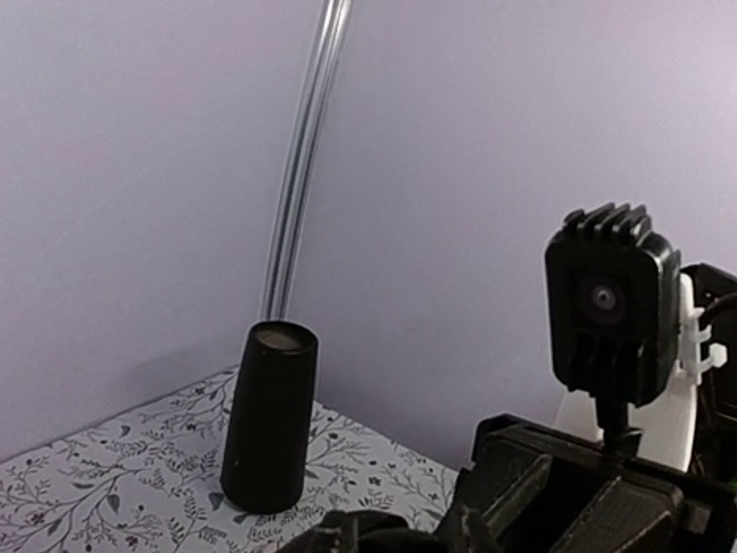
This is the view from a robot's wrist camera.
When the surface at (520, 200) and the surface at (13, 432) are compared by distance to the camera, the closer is the surface at (13, 432).
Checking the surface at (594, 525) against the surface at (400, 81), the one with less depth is the surface at (594, 525).
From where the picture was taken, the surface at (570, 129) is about 62.9 centimetres away.
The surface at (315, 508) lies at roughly 59.8 centimetres from the camera.
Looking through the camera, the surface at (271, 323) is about 55.7 centimetres away.
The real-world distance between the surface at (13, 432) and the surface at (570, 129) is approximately 77.3 centimetres.
